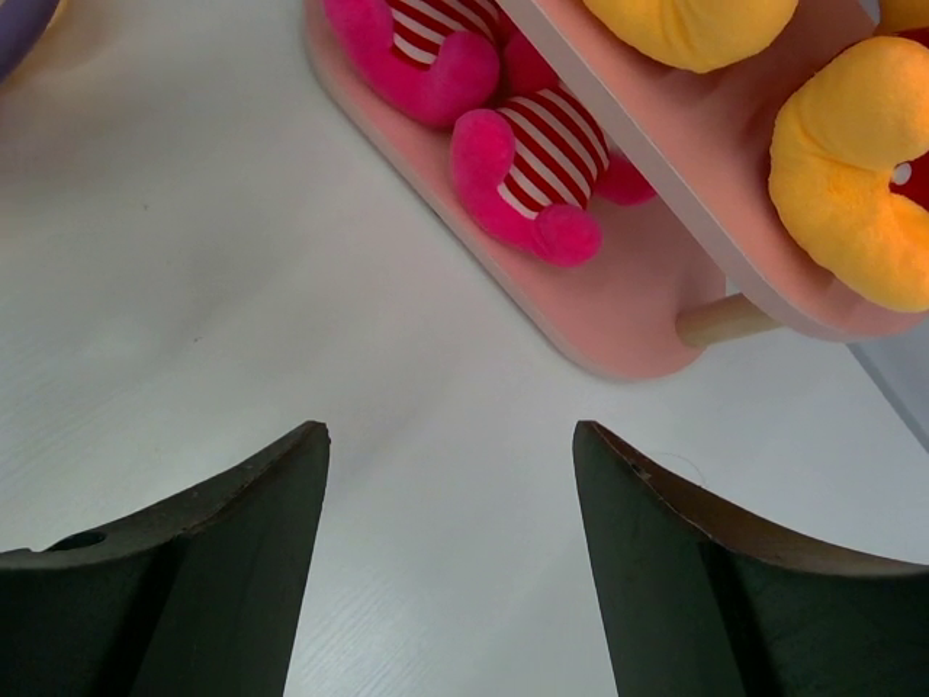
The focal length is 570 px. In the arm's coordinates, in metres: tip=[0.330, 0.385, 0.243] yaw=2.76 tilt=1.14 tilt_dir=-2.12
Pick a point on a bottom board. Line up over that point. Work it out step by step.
Bottom board: at (617, 312)
Where the gripper would land: (327, 463)
Gap right in the picture ~ 0.194 m
Gap up in the picture ~ 0.110 m
Picture right, in the arm's axes = (cos(yaw), sin(yaw)) = (cos(2.76), sin(2.76)) = (-0.928, 0.372)
Picture up, in the arm's axes = (-sin(yaw), cos(yaw)) = (-0.372, -0.928)
Move = gap right * picture right + gap up * picture up = 0.194 * (-0.928, 0.372) + 0.110 * (-0.372, -0.928) = (-0.221, -0.030) m
Target = tip + move = (0.330, 0.385) + (-0.221, -0.030) = (0.109, 0.355) m
Length of the move = sqrt((-0.221)**2 + (-0.030)**2) = 0.223 m
Lined up already (within 0.02 m)? 0.223 >= 0.02, so no
